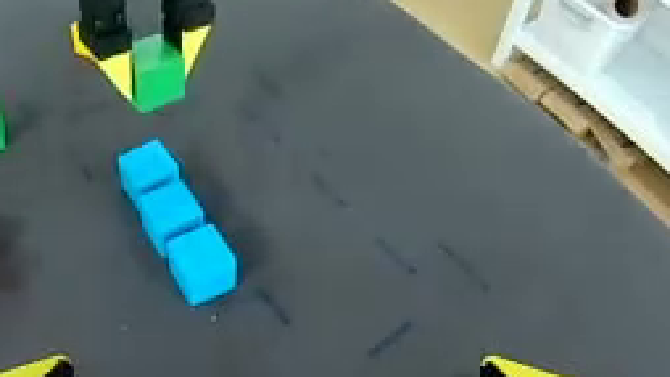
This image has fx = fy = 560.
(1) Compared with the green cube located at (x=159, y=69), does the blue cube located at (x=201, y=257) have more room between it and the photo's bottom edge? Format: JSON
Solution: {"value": "no"}
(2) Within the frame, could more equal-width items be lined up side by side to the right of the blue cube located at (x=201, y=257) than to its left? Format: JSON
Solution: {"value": "yes"}
